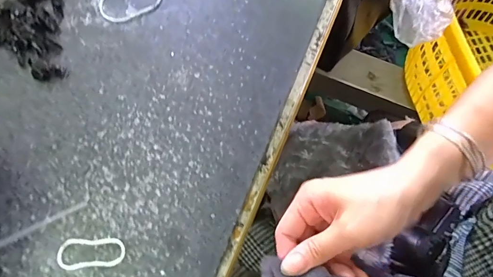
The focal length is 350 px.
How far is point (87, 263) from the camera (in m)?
0.26
